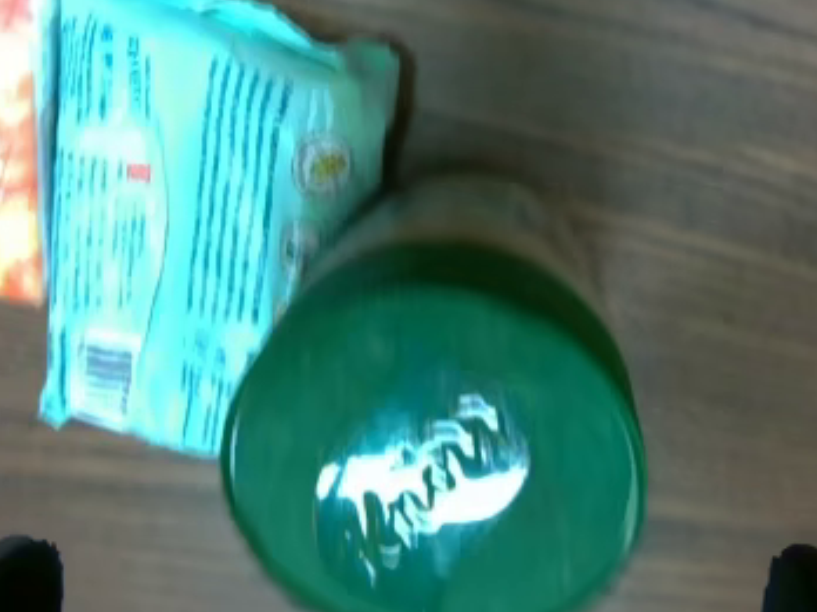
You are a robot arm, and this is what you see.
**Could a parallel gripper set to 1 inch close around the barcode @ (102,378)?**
yes

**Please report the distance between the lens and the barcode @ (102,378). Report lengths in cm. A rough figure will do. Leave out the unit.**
19

